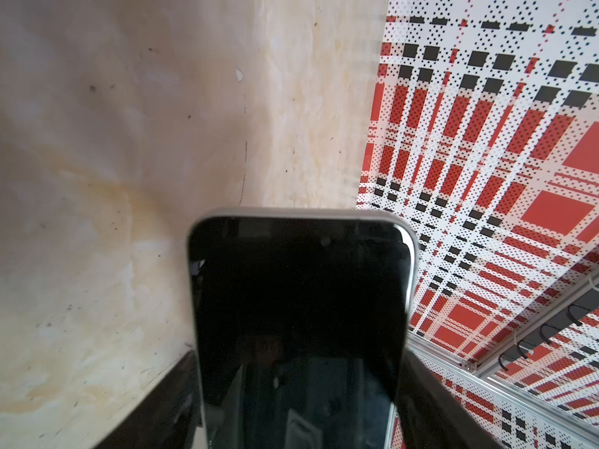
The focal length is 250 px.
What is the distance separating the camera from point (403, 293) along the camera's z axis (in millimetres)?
77

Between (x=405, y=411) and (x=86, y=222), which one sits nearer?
(x=405, y=411)

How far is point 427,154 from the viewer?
50.8 cm

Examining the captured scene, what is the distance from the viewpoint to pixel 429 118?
0.468 meters

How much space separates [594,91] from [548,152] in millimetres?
88

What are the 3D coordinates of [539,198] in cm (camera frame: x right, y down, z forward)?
(41.9, -4.2, 44.2)

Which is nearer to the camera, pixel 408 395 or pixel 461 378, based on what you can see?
pixel 408 395

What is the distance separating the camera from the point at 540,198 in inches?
17.36

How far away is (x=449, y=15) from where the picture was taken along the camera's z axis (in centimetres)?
37.2

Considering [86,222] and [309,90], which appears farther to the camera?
[309,90]

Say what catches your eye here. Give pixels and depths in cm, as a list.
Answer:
- phone (299,291): 7.7 cm

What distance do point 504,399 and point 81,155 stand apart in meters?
1.083

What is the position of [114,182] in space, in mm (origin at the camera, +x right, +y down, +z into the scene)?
(-85, -18, 115)

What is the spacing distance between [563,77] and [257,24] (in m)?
0.439

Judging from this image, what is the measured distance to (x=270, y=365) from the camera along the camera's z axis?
8.4 cm

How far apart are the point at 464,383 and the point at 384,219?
3.211ft

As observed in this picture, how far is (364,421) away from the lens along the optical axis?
0.090m

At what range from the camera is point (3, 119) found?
8.0 cm
